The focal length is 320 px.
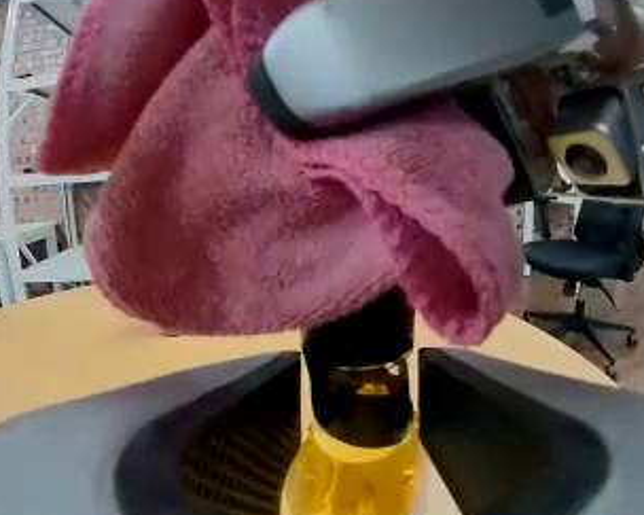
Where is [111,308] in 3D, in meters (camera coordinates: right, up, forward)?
(-0.398, -0.107, 0.570)

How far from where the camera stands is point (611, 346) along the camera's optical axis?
1.36 m

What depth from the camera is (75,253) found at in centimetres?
157.3

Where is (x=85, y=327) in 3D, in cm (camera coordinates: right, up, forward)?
(-39.6, -12.9, 49.1)

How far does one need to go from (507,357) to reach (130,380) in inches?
17.93

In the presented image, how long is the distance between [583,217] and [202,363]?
1964 millimetres

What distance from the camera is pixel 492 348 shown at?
1.235 feet

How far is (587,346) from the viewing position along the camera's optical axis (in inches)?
54.52

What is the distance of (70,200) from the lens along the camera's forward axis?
1.71 meters

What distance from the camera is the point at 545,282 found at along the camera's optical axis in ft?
7.40

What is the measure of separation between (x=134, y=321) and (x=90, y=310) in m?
0.12

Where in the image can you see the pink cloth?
(240, 166)

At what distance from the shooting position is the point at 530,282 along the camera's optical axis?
91.18 inches

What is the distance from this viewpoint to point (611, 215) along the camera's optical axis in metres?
1.25
